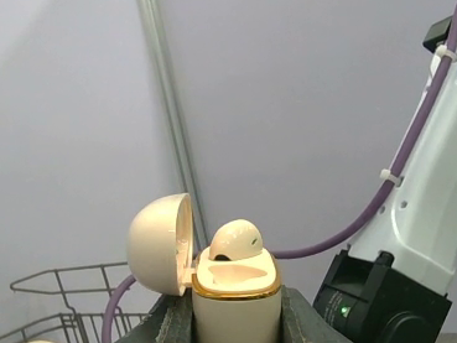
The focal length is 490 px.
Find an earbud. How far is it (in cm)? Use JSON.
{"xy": [238, 239], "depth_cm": 12.5}
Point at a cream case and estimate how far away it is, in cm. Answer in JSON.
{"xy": [235, 290], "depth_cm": 11.2}
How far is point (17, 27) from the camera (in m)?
0.789
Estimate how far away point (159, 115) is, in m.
1.027
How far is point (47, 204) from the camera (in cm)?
81.8
